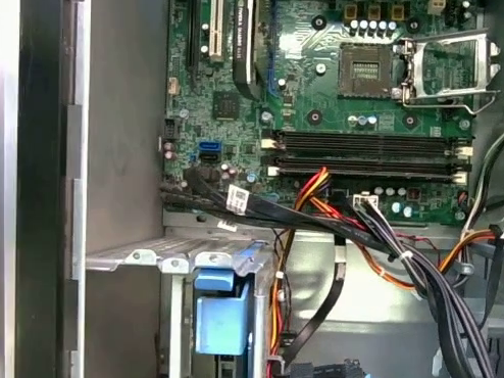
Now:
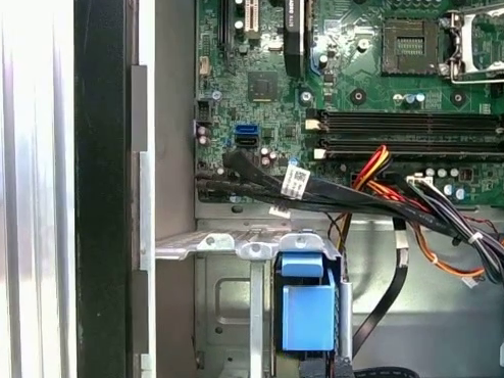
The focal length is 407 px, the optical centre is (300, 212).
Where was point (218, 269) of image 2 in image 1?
hidden
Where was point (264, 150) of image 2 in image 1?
[225, 166]
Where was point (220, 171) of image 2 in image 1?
[184, 184]
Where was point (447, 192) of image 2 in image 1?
[395, 210]
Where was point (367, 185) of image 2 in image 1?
[311, 202]
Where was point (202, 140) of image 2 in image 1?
[168, 155]
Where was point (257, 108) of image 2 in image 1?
[221, 126]
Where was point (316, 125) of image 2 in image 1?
[271, 144]
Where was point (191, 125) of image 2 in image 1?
[157, 141]
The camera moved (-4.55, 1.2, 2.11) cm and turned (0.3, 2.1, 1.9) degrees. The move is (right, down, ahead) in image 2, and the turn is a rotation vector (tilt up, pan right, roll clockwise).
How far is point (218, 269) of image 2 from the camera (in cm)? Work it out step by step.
In image 1: hidden, so can't triangulate
Depth ~ 31.6 cm
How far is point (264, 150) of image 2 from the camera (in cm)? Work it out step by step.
In image 1: (225, 166)
Lens distortion: small
Corrected for the turn = (225, 166) rotated by (-0.3, -2.1, -1.9) degrees = (208, 171)
Parallax in x = 208 - 264 = -56 px
Pixels from centre = 208 - 300 = -92 px
Depth = (focal length * move right - pixels from centre * move ahead) / parallax = (407 * (-4.55) - (-92) * 2.11) / (-56) = (-1851.85 - (-194.12)) / (-56) = -1657.73 / (-56) = 29.6 cm
